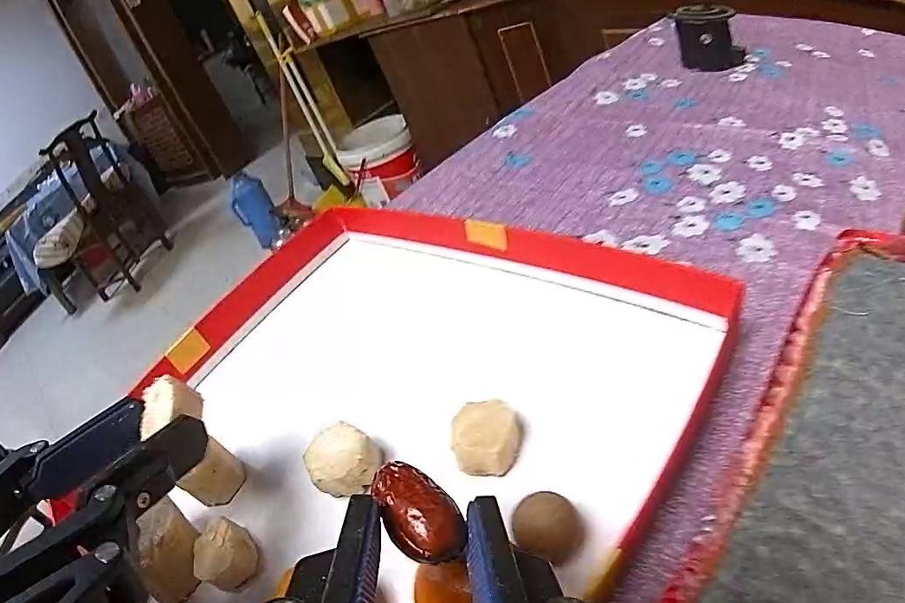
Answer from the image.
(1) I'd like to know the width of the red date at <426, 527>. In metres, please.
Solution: about 0.016 m
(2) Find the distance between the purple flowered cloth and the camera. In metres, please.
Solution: about 0.285 m
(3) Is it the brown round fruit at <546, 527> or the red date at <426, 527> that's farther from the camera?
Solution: the brown round fruit
